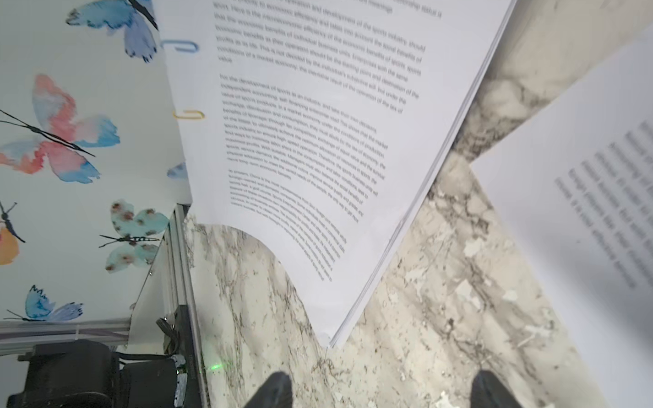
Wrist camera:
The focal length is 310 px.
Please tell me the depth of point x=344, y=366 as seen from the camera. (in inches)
It's 8.7 in away.

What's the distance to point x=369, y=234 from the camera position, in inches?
Point x=369, y=234 sits about 8.8 in away.

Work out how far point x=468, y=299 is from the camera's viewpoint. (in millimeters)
Depth: 159 mm.

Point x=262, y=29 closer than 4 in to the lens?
No

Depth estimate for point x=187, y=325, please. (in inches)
Around 18.1 in.

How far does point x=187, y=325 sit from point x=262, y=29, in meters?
~0.394 m

